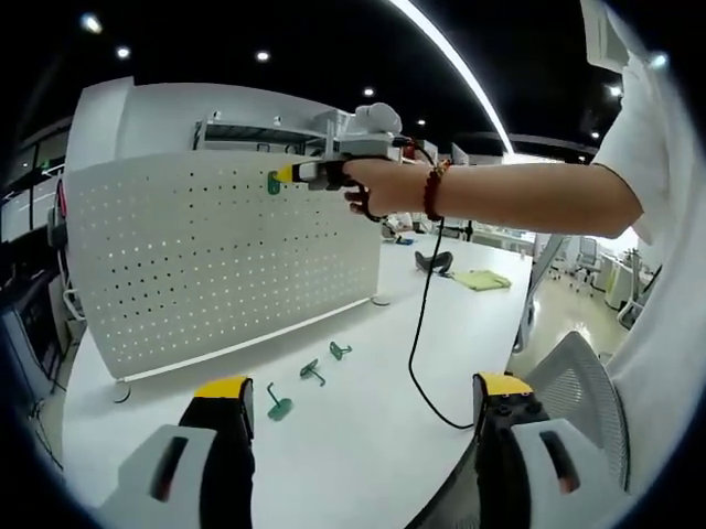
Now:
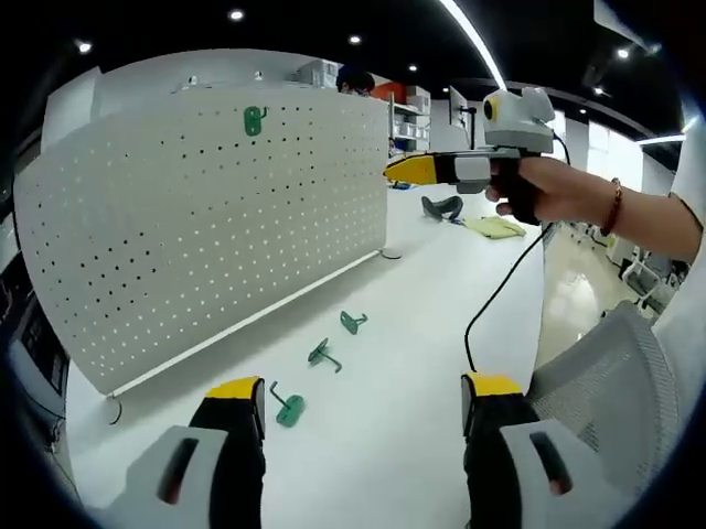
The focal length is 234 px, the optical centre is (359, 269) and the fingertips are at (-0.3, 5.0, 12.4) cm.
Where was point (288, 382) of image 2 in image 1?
[280, 389]
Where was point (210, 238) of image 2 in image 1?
[219, 273]
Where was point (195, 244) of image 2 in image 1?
[208, 275]
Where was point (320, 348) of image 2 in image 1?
[310, 367]
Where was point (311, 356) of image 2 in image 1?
[302, 372]
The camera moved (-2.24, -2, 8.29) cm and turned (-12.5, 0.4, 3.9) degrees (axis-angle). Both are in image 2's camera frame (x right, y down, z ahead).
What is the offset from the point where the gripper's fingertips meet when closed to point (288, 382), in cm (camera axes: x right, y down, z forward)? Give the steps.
In image 1: (280, 389)
Lens distortion: too large to triangulate
Depth by eye ≈ 26.6 cm
Right of the camera ≈ -9.2 cm
Down from the camera ≈ 14.6 cm
Offset = (right, down, depth) - fingertips = (-9.2, 14.6, 26.6) - (-0.3, 5.0, 12.4) = (-8.9, 9.6, 14.2) cm
Would the fingertips close on that exact spot? no
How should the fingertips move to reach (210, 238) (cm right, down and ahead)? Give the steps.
In image 1: (219, 273)
Lens distortion: too large to triangulate
Depth by eye ≈ 27.2 cm
Right of the camera ≈ -20.5 cm
Down from the camera ≈ -4.3 cm
Offset = (right, down, depth) - fingertips = (-20.5, -4.3, 27.2) - (-0.3, 5.0, 12.4) = (-20.2, -9.3, 14.8) cm
Would the fingertips close on that exact spot? no
